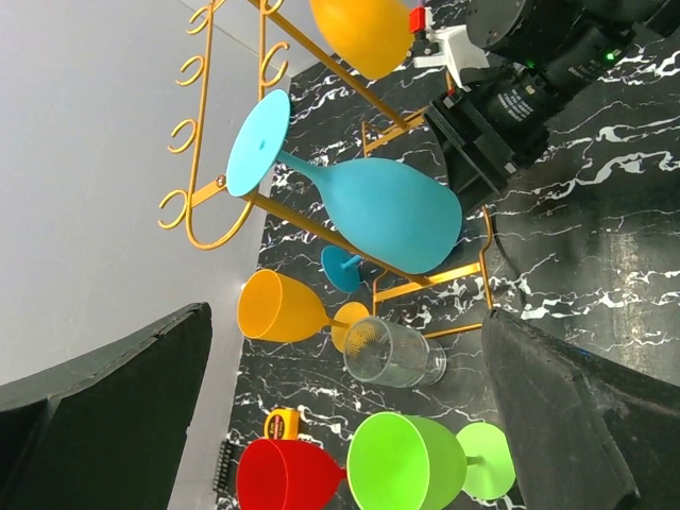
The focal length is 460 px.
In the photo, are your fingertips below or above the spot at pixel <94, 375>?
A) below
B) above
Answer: B
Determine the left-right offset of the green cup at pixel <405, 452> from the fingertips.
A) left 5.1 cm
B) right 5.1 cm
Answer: B
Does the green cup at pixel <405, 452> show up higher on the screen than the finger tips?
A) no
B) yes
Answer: A
